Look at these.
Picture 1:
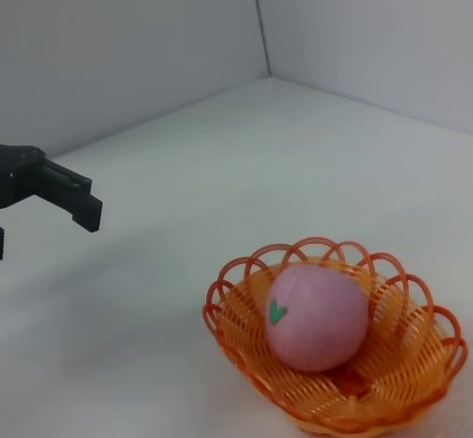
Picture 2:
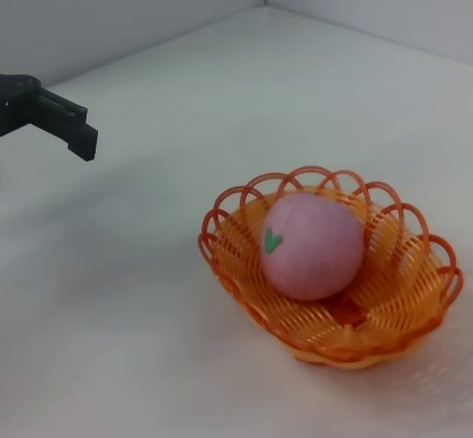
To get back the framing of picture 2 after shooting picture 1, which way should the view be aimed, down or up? down
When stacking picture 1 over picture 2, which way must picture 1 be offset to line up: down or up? up
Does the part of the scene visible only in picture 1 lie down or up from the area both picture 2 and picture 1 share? up
